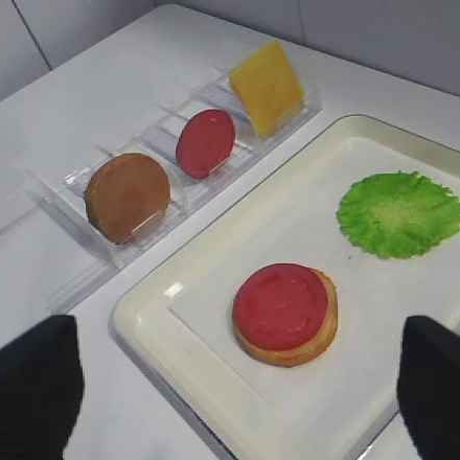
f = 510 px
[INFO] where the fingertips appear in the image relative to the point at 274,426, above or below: above
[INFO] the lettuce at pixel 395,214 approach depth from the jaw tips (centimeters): 38
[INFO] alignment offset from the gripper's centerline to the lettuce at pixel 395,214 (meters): 0.15 right, 0.10 down
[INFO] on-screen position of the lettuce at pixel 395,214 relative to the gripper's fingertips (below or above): above
